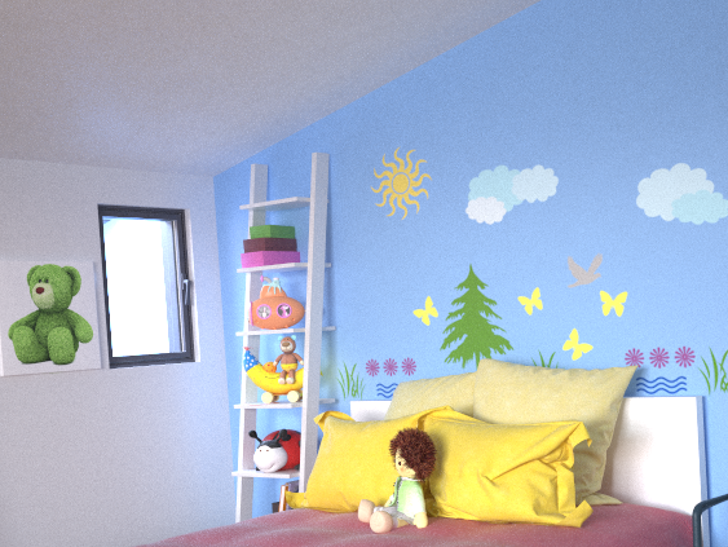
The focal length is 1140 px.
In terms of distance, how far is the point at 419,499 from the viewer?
3.56 metres

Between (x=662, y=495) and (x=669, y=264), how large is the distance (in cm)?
80

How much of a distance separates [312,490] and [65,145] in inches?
66.2

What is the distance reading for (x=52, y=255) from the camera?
15.5 ft

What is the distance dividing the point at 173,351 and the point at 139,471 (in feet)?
1.90

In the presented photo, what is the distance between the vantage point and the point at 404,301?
4.68 m

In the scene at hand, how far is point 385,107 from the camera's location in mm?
4733

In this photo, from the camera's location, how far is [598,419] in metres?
3.79

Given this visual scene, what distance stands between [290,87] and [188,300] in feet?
3.91

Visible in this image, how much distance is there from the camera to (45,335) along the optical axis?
463cm

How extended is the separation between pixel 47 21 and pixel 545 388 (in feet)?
6.41

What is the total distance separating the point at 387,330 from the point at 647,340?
118 cm

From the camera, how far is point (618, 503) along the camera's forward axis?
3728 mm

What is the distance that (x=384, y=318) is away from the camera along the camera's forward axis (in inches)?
187

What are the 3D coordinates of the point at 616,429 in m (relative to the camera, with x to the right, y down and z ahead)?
(0.89, 0.55, 3.95)

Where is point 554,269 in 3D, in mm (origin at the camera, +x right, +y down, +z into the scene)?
(703, -15, 4212)

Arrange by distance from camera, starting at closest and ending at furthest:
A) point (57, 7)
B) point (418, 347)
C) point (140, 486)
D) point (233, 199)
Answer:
point (57, 7) < point (418, 347) < point (140, 486) < point (233, 199)

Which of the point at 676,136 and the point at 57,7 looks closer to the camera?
the point at 57,7

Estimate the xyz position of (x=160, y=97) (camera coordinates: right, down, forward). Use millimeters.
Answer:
(-740, -640, 4357)

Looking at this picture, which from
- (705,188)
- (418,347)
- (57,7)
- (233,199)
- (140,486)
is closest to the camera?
(57,7)

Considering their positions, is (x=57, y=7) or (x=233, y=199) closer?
(x=57, y=7)

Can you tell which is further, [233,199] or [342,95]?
[233,199]

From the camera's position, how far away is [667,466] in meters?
3.81
